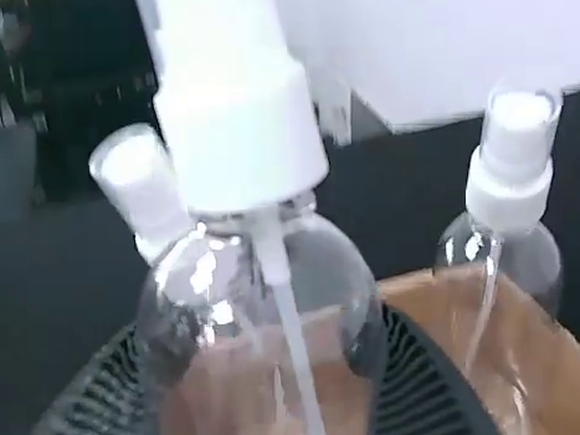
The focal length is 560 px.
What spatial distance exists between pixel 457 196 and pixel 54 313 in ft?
0.801

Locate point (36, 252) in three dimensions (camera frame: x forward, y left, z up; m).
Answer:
(0.353, 0.157, -0.022)

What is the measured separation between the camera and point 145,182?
0.140 meters

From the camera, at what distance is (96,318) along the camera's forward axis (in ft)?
0.981

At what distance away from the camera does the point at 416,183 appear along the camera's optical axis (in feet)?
1.196

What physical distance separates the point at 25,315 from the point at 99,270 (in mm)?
45

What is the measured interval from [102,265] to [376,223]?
0.165 m

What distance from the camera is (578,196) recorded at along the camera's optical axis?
1.089 feet

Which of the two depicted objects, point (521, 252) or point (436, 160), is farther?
point (436, 160)

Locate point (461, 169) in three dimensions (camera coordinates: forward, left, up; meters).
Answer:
(0.371, -0.114, 0.032)

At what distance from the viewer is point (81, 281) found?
324 millimetres

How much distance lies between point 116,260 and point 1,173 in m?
0.462

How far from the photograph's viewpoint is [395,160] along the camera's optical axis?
0.389m

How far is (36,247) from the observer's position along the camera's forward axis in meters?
0.357

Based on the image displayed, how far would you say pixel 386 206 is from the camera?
349 mm

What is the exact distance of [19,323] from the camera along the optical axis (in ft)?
0.999

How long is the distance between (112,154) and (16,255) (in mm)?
250

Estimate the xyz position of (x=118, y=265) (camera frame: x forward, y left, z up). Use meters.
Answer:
(0.332, 0.101, -0.028)

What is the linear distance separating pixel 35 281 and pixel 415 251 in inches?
8.64
